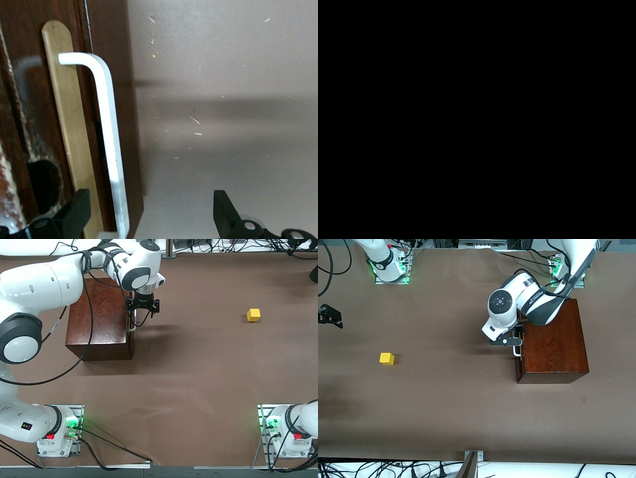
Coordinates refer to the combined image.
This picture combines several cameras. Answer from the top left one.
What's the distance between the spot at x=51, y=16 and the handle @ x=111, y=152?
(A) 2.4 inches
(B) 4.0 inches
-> B
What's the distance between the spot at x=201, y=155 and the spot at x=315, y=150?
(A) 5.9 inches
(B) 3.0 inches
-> A
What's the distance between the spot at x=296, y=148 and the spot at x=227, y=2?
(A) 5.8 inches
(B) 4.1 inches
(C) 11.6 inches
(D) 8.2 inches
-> D
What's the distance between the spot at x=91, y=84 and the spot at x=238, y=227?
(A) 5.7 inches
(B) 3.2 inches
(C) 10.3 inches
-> A
